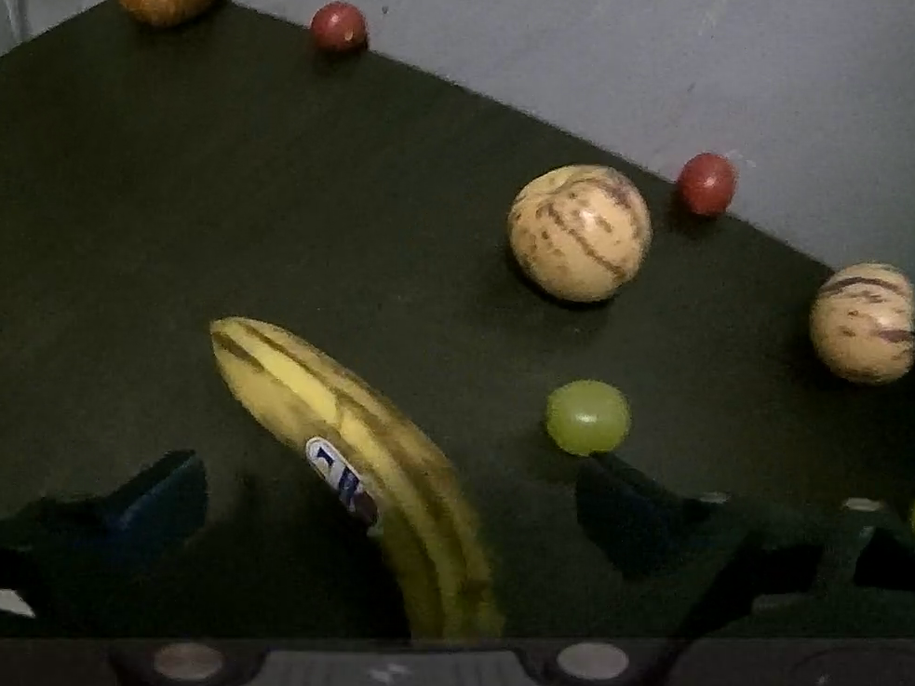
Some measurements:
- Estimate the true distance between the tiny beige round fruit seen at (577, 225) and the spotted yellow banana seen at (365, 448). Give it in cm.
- approx. 10.6 cm
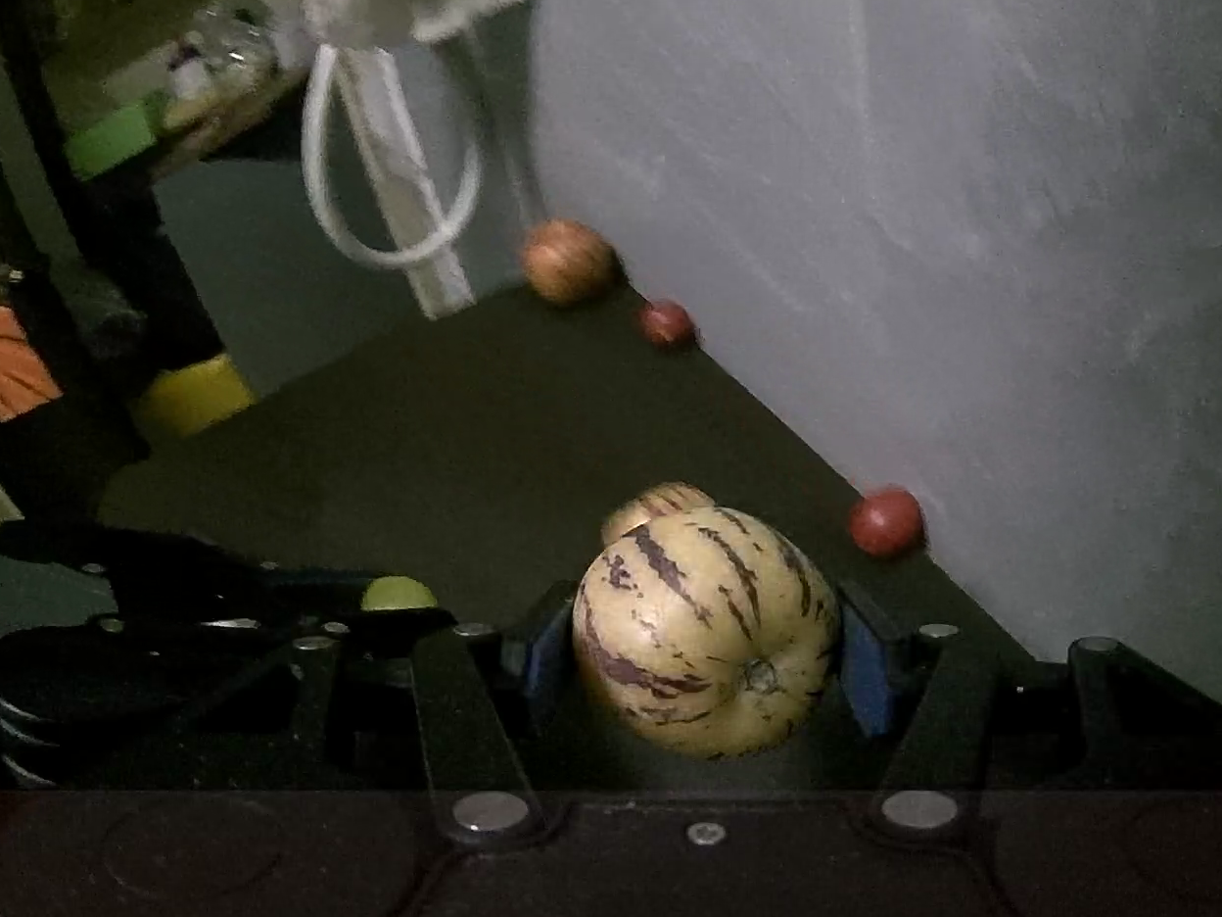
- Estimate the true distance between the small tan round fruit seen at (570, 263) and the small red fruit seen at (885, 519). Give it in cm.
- approx. 30.8 cm
